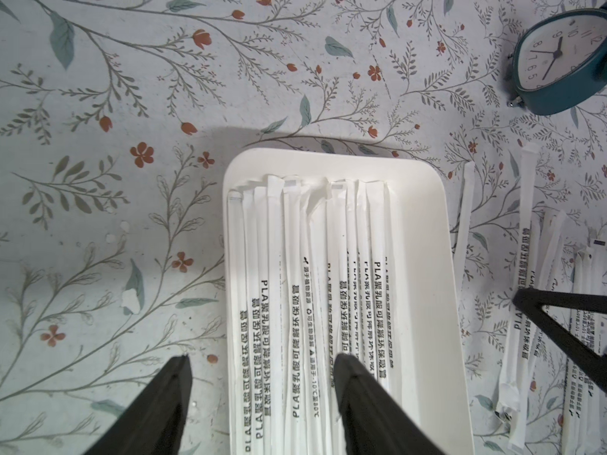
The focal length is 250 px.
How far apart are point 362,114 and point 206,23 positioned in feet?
0.514

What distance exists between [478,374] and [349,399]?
265 mm

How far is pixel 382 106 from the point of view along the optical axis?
26.7 centimetres

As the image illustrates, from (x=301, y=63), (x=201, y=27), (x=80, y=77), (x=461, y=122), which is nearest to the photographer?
(x=80, y=77)

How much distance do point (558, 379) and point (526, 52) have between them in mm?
353

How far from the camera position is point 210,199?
18.8 centimetres

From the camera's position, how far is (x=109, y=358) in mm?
150

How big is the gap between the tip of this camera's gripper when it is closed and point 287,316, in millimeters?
99

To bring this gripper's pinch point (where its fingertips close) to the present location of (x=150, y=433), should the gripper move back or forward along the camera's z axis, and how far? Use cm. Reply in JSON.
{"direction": "back", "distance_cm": 3.5}

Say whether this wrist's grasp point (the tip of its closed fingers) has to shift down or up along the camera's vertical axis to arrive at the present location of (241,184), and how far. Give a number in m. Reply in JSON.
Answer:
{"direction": "up", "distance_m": 0.080}

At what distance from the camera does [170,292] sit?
0.556 ft

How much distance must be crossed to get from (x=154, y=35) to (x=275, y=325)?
226 millimetres

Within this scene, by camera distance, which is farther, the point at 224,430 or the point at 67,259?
the point at 224,430

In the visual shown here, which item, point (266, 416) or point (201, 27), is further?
point (201, 27)

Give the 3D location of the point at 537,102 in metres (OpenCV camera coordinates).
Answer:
(0.268, -0.135, 0.329)

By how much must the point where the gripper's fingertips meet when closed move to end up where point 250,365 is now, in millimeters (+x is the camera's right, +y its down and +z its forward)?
(-27, 42, 83)

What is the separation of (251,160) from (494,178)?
0.969 feet

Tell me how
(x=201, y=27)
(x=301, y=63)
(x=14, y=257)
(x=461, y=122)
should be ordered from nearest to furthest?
(x=14, y=257) → (x=201, y=27) → (x=301, y=63) → (x=461, y=122)

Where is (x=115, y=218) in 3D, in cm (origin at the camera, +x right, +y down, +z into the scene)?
(-12.8, -0.6, 15.9)

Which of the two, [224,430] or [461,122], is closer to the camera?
[224,430]

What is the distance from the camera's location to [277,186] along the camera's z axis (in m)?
0.198

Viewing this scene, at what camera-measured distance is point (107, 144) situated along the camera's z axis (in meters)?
0.162

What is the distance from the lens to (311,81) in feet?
0.772

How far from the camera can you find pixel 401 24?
29.0 centimetres

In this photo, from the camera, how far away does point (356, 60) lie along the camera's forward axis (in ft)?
0.851

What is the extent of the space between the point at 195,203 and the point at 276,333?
0.108m

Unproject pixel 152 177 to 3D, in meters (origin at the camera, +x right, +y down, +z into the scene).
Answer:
(-0.109, -0.034, 0.172)
